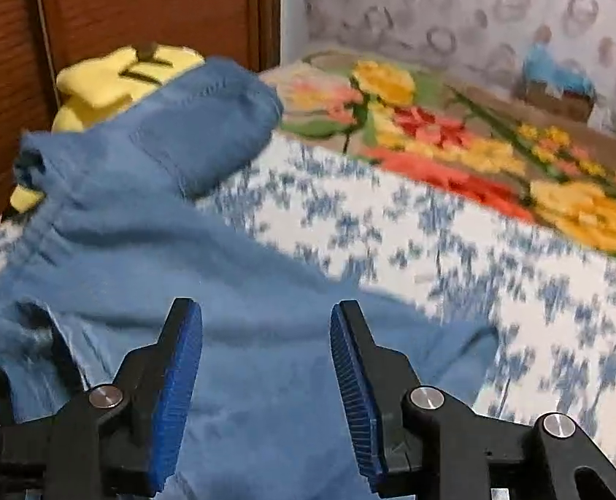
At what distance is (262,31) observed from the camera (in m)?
1.335

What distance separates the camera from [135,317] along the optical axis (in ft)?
1.005

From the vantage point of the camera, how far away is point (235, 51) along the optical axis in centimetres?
126.4

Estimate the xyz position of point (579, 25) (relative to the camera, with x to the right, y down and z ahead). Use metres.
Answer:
(1.183, -0.907, 1.567)

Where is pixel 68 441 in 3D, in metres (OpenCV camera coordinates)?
(-0.041, 0.035, 0.070)

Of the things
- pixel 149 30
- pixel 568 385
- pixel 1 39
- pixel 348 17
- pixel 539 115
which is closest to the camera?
pixel 568 385

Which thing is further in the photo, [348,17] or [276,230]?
[348,17]

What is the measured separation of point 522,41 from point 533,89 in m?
0.284

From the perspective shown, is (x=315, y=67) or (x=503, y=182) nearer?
(x=503, y=182)

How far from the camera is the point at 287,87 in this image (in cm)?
129.6

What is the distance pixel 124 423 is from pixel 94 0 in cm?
95.3

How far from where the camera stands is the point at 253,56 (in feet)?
4.437

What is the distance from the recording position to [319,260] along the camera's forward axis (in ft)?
1.588

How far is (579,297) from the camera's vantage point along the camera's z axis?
45.8 cm

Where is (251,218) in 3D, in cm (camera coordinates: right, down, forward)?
(-6.4, -3.5, 52.4)

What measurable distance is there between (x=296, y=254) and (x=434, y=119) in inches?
35.79

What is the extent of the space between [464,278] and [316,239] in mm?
165

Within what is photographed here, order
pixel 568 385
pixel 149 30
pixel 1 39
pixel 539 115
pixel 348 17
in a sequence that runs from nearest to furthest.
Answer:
1. pixel 568 385
2. pixel 1 39
3. pixel 149 30
4. pixel 539 115
5. pixel 348 17

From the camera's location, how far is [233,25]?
1.207 metres

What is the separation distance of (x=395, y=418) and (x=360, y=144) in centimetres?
105.7

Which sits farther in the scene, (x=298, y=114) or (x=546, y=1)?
(x=546, y=1)

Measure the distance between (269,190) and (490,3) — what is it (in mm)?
1737

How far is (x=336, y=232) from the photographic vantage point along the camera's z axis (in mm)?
517
